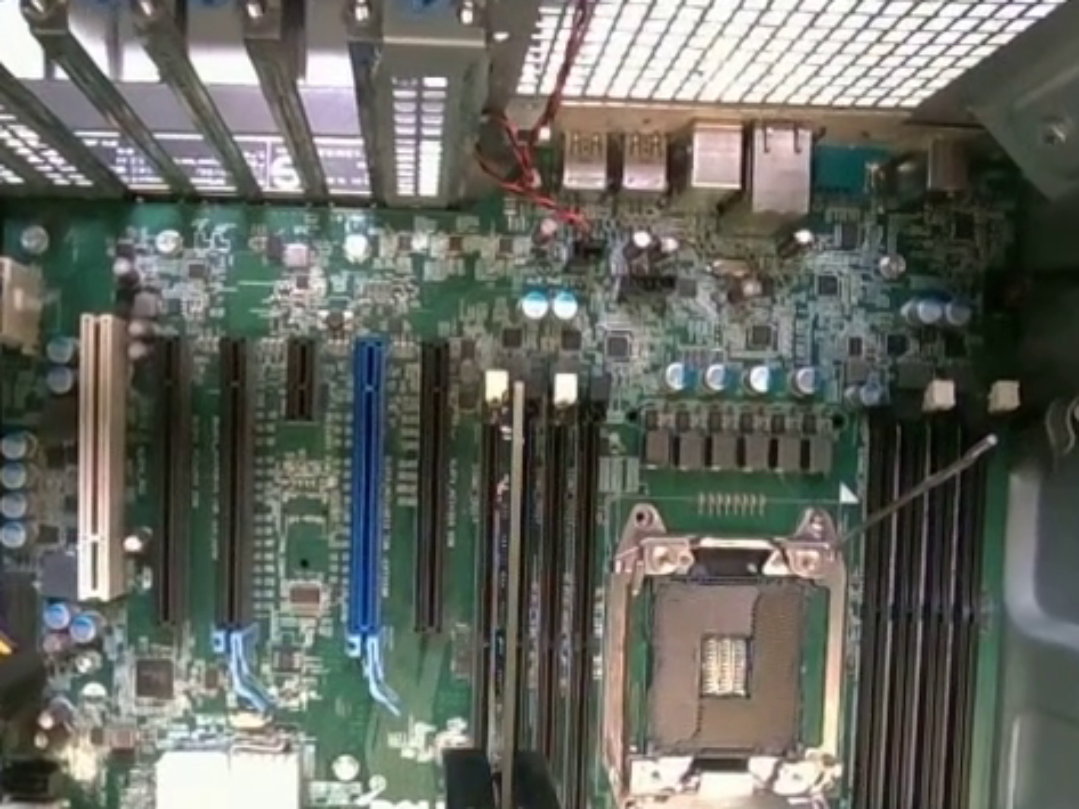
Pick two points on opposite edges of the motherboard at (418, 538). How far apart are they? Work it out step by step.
Real size ≈ 31.7 cm
Endpoints: (1, 542), (1000, 534)
Size in the image = √((1000 - 1)² + (542 - 534)²) = 999 px
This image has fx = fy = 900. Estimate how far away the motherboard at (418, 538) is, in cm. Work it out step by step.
Depth = focal length × real size / size in the image = 900 × 31.7 / 999 = 28.6 cm
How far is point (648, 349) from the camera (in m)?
0.284
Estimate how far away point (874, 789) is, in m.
0.290
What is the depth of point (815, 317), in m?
0.285
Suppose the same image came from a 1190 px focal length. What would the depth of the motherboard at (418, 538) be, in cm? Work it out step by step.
Depth = focal length × real size / size in the image = 1190 × 31.7 / 999 = 37.8 cm
